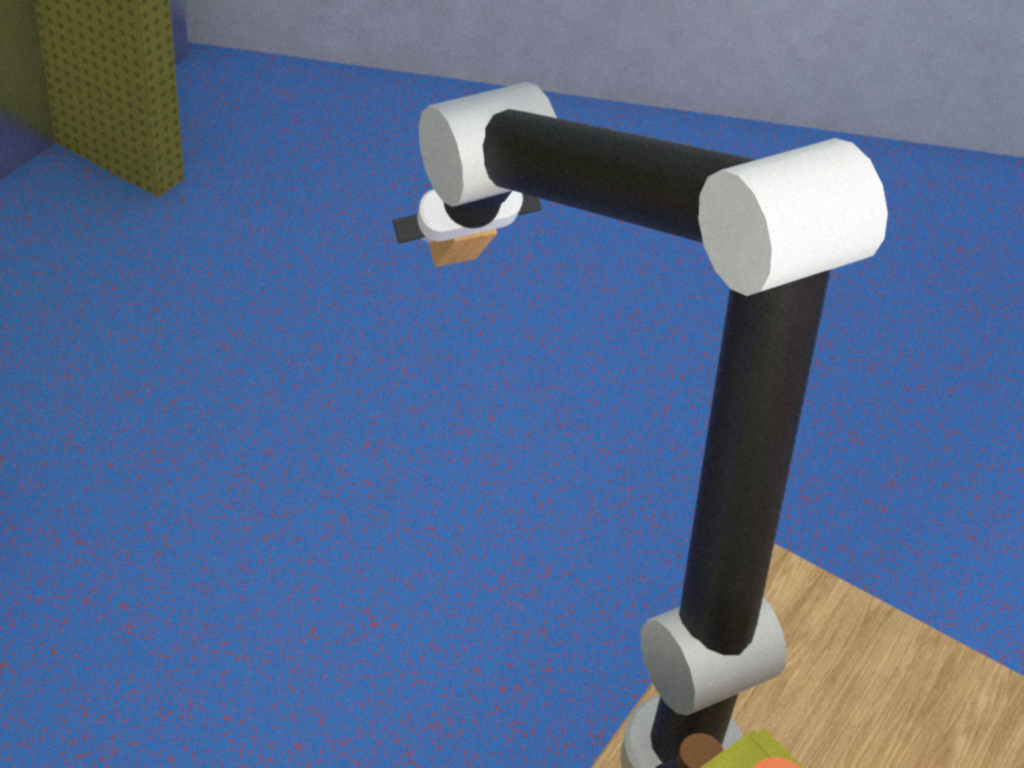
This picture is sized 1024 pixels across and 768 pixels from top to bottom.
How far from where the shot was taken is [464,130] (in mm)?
1139

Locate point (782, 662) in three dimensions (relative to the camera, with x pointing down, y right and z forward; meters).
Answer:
(0.205, 0.199, 1.185)

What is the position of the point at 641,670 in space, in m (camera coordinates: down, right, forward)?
(0.443, 0.200, 2.487)

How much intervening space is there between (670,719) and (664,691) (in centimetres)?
4.6

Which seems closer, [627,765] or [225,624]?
[627,765]

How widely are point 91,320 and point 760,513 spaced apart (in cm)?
208.6

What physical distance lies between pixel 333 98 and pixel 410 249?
0.511m

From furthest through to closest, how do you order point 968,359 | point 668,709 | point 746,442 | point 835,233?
point 968,359, point 668,709, point 746,442, point 835,233

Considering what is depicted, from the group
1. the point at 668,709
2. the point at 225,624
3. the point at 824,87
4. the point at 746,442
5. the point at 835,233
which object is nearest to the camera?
the point at 835,233

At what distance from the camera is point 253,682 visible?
95.10 inches

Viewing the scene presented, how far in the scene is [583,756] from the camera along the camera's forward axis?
2.372 m

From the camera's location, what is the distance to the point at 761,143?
3.462 m

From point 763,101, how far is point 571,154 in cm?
251.3

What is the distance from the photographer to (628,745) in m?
1.283

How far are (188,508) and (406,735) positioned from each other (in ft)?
1.824

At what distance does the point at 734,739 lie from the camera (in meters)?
1.293

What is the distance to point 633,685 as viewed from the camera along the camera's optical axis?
2466mm

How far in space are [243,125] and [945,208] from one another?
1475 millimetres

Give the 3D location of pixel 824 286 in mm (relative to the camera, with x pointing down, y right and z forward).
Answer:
(-58, 185, 955)

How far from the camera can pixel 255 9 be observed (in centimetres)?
347.3

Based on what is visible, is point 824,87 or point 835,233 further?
point 824,87

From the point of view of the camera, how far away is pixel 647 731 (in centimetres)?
129.2

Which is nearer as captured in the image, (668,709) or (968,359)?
(668,709)
